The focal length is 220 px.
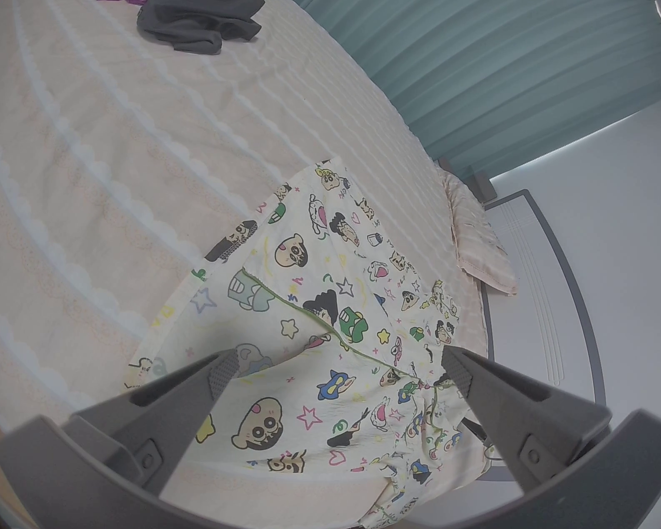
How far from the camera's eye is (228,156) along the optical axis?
0.224m

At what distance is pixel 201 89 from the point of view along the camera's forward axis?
8.26 inches

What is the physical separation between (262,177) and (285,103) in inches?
7.76

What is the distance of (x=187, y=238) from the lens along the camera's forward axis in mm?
177

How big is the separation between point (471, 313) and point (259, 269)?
78.9 cm

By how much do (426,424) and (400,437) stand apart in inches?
3.34

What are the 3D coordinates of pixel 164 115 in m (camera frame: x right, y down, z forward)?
(-0.191, -0.164, 0.173)

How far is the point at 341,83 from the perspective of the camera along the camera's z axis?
54.7 cm

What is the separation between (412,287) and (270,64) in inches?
21.79

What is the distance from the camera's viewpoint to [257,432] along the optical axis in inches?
6.09

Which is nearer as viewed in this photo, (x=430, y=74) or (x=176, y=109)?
(x=176, y=109)

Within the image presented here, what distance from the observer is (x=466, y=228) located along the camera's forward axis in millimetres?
808

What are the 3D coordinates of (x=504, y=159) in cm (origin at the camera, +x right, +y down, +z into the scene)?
(131.0, -76.7, 121.1)

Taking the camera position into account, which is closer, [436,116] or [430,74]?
[430,74]

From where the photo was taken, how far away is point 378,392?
10.78 inches

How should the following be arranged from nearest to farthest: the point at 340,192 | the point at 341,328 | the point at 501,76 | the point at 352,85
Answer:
the point at 341,328 < the point at 340,192 < the point at 352,85 < the point at 501,76

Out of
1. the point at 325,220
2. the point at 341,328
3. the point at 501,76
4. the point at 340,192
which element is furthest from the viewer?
the point at 501,76

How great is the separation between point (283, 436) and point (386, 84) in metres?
1.585

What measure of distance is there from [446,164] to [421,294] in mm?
1414

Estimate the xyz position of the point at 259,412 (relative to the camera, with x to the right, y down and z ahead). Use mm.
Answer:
(-62, 128, 163)

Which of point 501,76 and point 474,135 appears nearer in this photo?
point 501,76

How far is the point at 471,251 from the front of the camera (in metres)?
0.761

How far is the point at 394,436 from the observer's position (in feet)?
0.866
